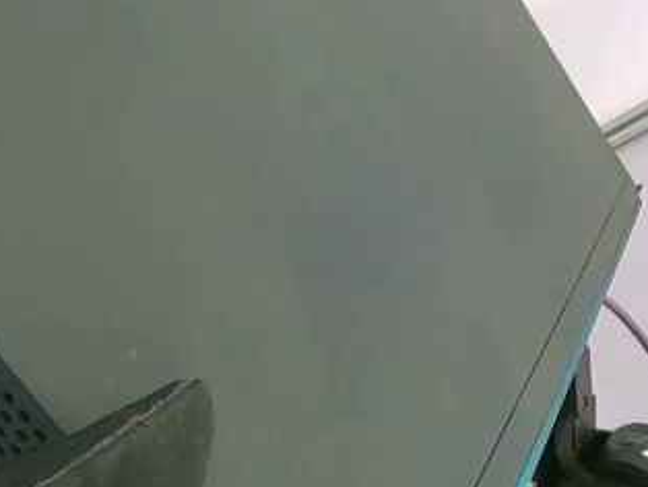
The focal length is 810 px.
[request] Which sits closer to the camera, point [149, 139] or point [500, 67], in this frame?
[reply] Point [149, 139]
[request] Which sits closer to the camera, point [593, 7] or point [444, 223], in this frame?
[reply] Point [444, 223]
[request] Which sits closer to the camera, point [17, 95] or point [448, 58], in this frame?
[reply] Point [17, 95]
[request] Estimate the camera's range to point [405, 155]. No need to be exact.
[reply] 0.32 metres
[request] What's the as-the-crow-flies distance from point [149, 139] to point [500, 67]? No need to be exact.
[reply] 0.27 metres
